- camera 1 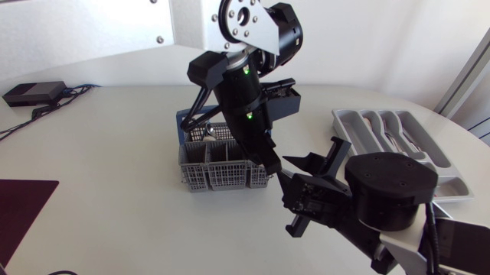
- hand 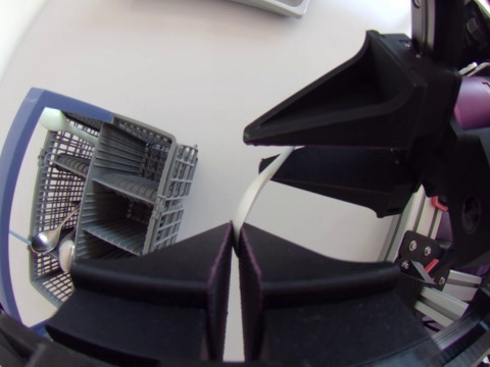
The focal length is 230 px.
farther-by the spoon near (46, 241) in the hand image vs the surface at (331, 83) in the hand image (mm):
79
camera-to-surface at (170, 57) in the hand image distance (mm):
294
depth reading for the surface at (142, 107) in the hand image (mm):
292
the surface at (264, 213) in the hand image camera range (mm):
296
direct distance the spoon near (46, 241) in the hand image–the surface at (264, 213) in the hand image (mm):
268
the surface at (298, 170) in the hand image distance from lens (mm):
125
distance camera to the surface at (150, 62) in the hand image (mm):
293
